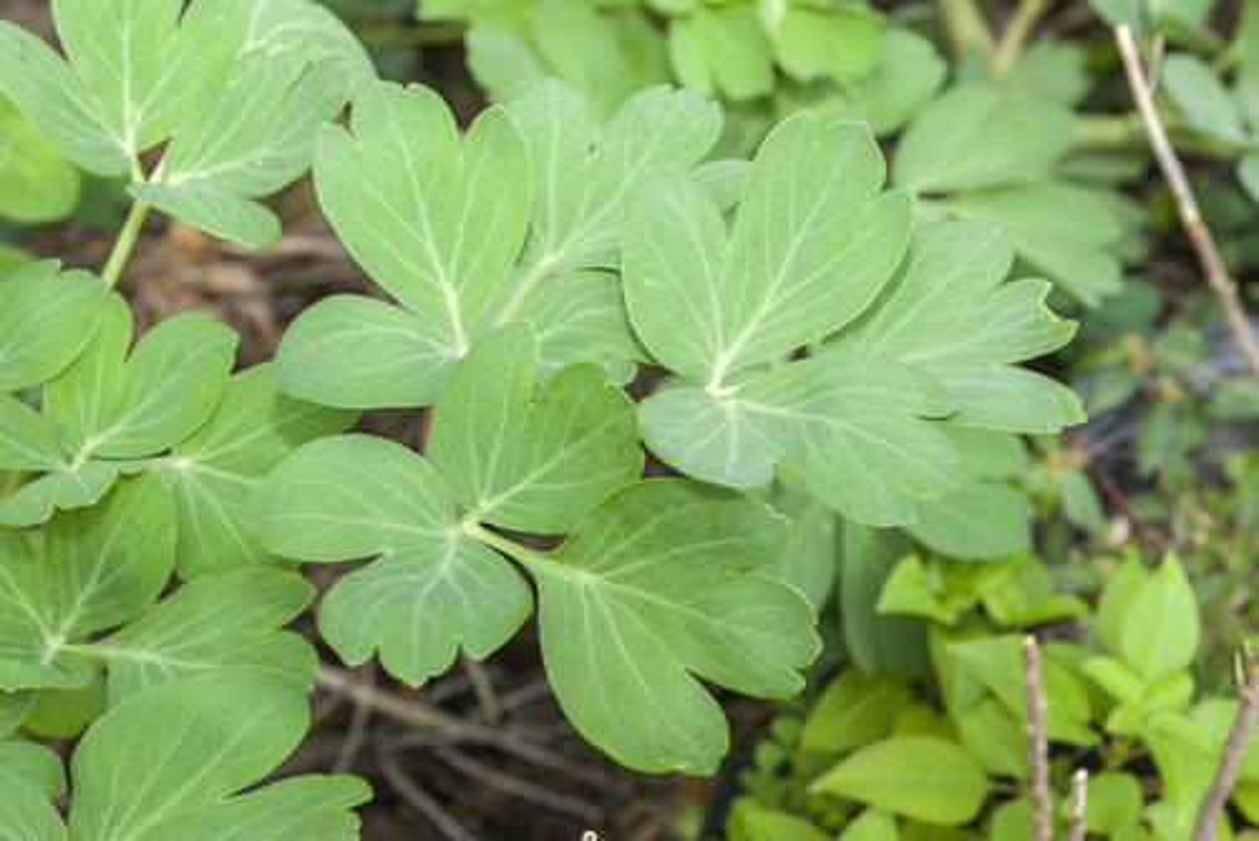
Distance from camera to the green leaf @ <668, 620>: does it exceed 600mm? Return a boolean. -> false
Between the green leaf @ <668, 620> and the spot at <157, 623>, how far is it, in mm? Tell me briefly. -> Around 108mm, point to point.
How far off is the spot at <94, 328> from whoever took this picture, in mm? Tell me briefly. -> Maybe 374mm.
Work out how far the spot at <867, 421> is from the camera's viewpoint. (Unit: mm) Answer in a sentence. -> I'd estimate 340mm.
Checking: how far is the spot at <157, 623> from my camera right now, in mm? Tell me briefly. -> Maybe 370mm.
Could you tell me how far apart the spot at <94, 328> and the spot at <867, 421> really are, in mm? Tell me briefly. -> Roughly 162mm in a straight line.
